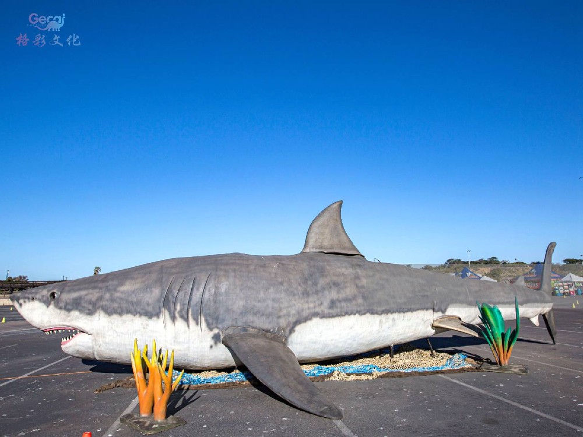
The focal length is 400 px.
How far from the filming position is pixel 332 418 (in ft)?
13.7

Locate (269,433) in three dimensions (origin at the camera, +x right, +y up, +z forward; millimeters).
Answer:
(-255, -2504, 4609)

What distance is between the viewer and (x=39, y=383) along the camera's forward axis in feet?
23.8

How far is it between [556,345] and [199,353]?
997cm

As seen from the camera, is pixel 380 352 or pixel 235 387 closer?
pixel 235 387

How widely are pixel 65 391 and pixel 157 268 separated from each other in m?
2.48

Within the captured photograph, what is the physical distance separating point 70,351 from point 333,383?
14.1 feet

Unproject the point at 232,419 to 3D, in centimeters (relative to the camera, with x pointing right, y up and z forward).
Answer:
(-75, -256, 504)

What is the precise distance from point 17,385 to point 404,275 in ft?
24.4

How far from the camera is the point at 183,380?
6.82 m

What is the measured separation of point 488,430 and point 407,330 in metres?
2.92

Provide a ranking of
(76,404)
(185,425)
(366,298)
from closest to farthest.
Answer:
1. (185,425)
2. (76,404)
3. (366,298)

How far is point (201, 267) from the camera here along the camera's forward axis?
677 centimetres

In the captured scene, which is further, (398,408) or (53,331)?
(53,331)

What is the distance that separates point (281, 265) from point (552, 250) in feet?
21.9

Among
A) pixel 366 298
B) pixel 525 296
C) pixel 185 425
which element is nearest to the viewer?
pixel 185 425

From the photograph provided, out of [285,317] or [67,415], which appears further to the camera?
[285,317]

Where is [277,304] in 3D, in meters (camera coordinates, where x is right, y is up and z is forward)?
(-0.23, -1.41, 6.51)

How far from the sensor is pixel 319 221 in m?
8.13

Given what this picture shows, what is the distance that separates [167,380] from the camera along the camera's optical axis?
4.85 m

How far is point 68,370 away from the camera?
8383mm

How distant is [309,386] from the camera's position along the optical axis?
4824 millimetres

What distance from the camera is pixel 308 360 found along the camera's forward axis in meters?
6.86
